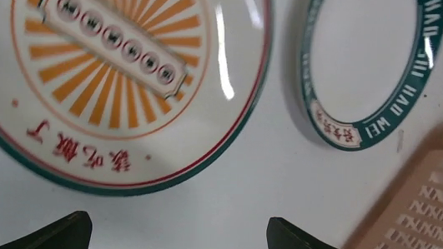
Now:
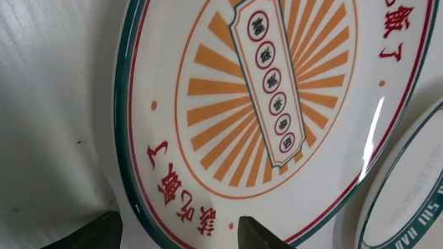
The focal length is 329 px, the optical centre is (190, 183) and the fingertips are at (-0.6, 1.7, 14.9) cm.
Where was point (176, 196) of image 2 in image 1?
[77, 153]
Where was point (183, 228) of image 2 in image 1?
[97, 173]
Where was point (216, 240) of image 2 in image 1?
[137, 171]
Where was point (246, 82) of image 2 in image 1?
[87, 51]
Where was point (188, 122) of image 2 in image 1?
[58, 100]
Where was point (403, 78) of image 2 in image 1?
out of view
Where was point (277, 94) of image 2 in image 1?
[125, 44]
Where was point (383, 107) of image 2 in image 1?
out of view
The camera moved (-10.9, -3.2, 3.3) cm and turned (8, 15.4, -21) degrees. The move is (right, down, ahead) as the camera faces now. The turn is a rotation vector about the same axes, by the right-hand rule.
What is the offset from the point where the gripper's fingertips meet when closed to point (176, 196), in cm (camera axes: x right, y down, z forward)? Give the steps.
Match in image 1: (77, 153)
Lens distortion: small
Corrected for the turn = (77, 153) rotated by (-8, -15.4, 21) degrees = (-17, 137)
Parallax in x = -17 - 176 = -193 px
Pixels from centre = -17 - 190 = -207 px
Depth = (focal length * move right - pixels from centre * move ahead) / parallax = (329 * (-10.9) - (-207) * 3.3) / (-193) = (-3586.1 - (-683.1)) / (-193) = -2903 / (-193) = 15.0 cm
Right of the camera = (x - centre x) * depth / focal length = (176 - 190) * 15.0 / 329 = -0.6 cm
Down from the camera = (y - centre y) * depth / focal length = (196 - 183) * 15.0 / 329 = 0.6 cm
Offset = (right, down, depth) - fingertips = (-0.6, 0.6, 15.0) - (-0.6, 1.7, 14.9) = (0.0, -1.1, 0.1) cm
Between the fingers? maybe
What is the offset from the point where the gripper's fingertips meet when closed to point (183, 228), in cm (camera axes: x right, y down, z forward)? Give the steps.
Match in image 1: (97, 173)
Lens distortion: small
Corrected for the turn = (97, 173) rotated by (-8, -15.4, 21) degrees = (-4, 166)
Parallax in x = -4 - 183 = -187 px
Pixels from centre = -4 - 190 = -194 px
Depth = (focal length * move right - pixels from centre * move ahead) / parallax = (329 * (-10.9) - (-194) * 3.3) / (-187) = (-3586.1 - (-640.2)) / (-187) = -2945.9 / (-187) = 15.8 cm
Right of the camera = (x - centre x) * depth / focal length = (183 - 190) * 15.8 / 329 = -0.3 cm
Down from the camera = (y - centre y) * depth / focal length = (228 - 183) * 15.8 / 329 = 2.2 cm
Offset = (right, down, depth) - fingertips = (-0.3, 2.2, 15.8) - (-0.6, 1.7, 14.9) = (0.3, 0.5, 0.9) cm
Between the fingers? yes
